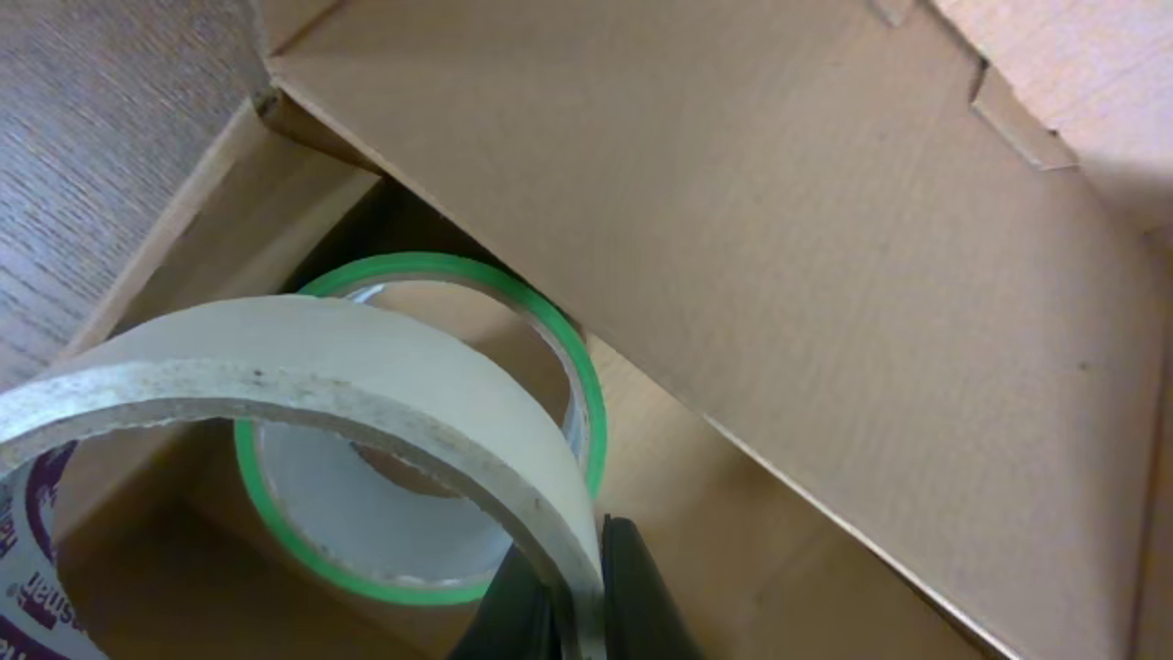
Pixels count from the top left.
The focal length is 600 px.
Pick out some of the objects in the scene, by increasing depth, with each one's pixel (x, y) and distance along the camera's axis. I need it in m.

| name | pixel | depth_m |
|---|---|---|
| cardboard box | [798, 220] | 0.115 |
| cardboard box | [1095, 74] | 0.146 |
| cardboard box | [164, 547] | 0.174 |

